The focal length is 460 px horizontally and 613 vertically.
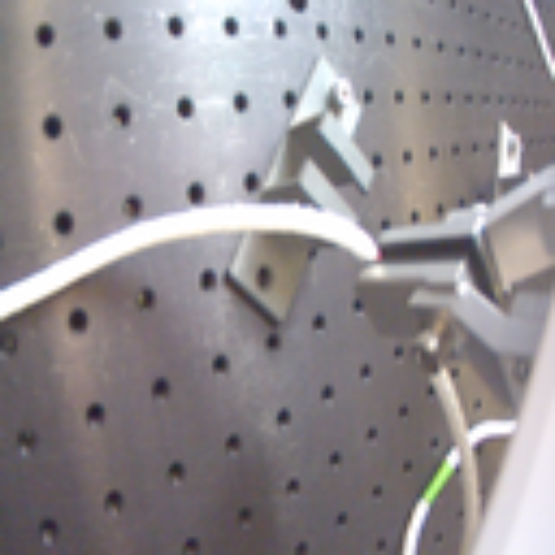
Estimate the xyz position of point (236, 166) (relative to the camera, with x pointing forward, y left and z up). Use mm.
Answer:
(172, 17, 33)

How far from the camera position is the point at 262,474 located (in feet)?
0.584

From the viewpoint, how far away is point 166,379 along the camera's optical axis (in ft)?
0.510

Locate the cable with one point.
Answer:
(149, 231)

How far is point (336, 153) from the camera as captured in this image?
0.545 feet

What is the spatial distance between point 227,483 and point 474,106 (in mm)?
233

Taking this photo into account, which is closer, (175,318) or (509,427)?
(175,318)

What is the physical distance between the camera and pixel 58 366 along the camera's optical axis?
0.437ft

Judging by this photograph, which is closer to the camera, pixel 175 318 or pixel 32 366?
pixel 32 366

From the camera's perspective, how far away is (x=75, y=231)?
137mm

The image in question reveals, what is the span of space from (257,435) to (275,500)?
2.4cm

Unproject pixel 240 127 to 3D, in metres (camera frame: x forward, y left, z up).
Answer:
(0.173, 0.016, 0.045)

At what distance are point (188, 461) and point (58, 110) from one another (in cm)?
10.3

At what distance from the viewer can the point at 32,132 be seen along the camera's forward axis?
128 millimetres

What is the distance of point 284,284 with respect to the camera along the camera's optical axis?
18.0cm

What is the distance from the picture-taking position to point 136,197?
150mm

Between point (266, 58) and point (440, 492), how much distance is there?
20.5cm

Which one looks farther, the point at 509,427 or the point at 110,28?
the point at 509,427
